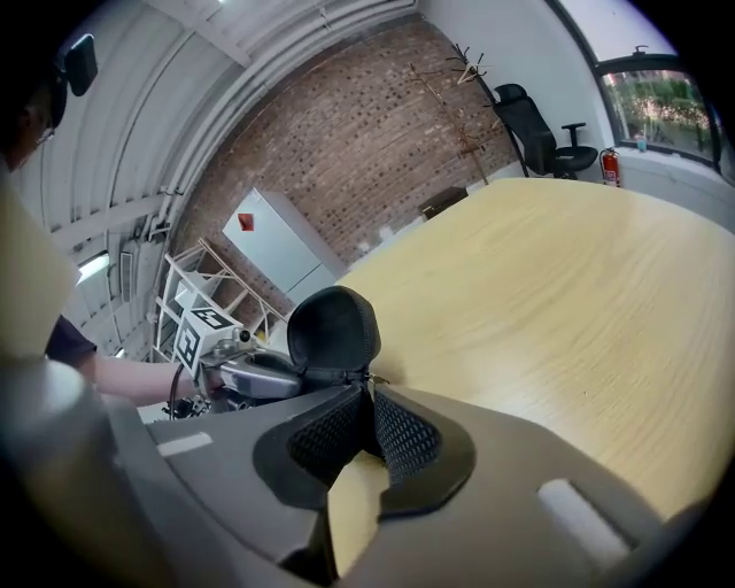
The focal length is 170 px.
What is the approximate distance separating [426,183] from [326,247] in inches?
49.95

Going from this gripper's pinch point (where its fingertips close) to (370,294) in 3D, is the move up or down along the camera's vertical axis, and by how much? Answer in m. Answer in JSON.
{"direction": "up", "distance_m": 0.059}

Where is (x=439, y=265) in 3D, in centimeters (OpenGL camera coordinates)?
(11.2, 4.9, -25.4)

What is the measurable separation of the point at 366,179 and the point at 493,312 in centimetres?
186.6

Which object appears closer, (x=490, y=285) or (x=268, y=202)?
(x=490, y=285)

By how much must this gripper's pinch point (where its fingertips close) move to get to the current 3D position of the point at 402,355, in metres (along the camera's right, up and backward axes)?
(0.045, -0.009, -0.072)

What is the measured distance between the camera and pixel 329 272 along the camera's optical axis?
1492 mm

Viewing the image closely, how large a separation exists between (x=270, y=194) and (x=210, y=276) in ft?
4.220

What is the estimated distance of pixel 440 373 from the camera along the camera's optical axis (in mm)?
137

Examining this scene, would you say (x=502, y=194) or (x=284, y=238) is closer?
(x=502, y=194)

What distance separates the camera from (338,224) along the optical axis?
1.787 m

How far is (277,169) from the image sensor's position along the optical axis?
142.8cm

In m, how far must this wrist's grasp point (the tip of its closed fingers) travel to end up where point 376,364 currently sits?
0.091

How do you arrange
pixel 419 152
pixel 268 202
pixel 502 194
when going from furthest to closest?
pixel 419 152 > pixel 268 202 > pixel 502 194

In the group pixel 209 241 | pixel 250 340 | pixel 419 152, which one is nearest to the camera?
pixel 250 340

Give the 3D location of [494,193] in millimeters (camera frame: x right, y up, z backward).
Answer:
(295, 241, -312)

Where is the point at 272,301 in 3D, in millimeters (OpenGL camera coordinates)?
(-1309, -52, -2251)

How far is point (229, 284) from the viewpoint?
79.53 inches

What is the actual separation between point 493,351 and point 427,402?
0.270 ft

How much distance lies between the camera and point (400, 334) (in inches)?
8.00

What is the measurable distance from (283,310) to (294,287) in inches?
39.22

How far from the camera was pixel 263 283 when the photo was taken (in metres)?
2.094

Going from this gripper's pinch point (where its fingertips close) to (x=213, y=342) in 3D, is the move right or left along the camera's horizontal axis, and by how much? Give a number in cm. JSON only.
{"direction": "left", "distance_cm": 18.6}

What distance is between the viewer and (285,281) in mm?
1507

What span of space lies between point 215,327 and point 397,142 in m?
2.026

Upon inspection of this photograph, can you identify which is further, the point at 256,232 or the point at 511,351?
the point at 256,232

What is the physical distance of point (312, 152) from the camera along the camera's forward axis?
4.526 ft
